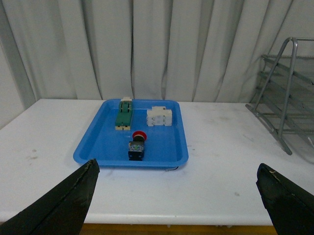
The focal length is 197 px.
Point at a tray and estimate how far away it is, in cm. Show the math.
Location: (98, 152)
Endpoints: (86, 131), (185, 136)
Span in the image = √((185 - 86)² + (136 - 131)²) = 99 px
True span ≈ 26.5 cm
Distance = focal length × true span / span in the image = 197 × 26.5 / 99 = 52.7 cm
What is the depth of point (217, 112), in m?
0.701
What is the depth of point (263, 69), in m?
0.668
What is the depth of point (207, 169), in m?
0.462
